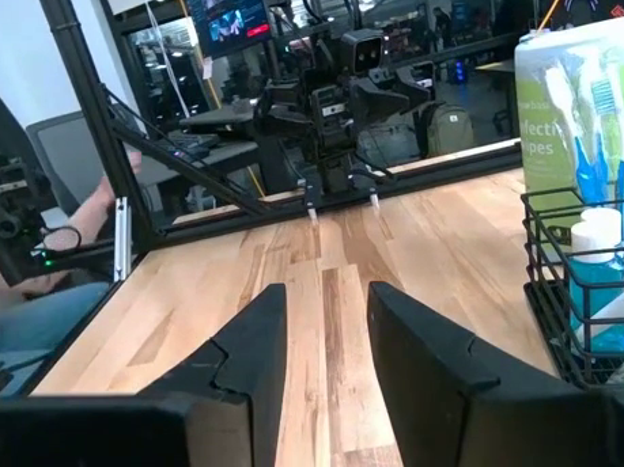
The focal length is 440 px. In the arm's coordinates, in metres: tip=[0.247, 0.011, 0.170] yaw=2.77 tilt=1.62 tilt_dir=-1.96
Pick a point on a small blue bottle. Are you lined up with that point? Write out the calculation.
Small blue bottle: pixel (598, 269)
Where the gripper would land if it went straight down: below the image
Offset right in the image ≈ 0.161 m
Offset up in the image ≈ 0.153 m
Image right, in the arm's axes = (cos(yaw), sin(yaw)) = (cos(2.77), sin(2.77)) = (-0.932, 0.363)
Image up, in the arm's axes = (-sin(yaw), cos(yaw)) = (-0.363, -0.932)
Move = offset right × image right + offset up × image up = 0.161 × (-0.932, 0.363) + 0.153 × (-0.363, -0.932) = (-0.206, -0.084) m
Target = tip + move = (0.247, 0.011) + (-0.206, -0.084) = (0.041, -0.073) m
Distance to move = √((-0.206)² + (-0.084)²) = 0.222 m
Lined up (within 0.02 m)? 0.222 ≥ 0.02, so no
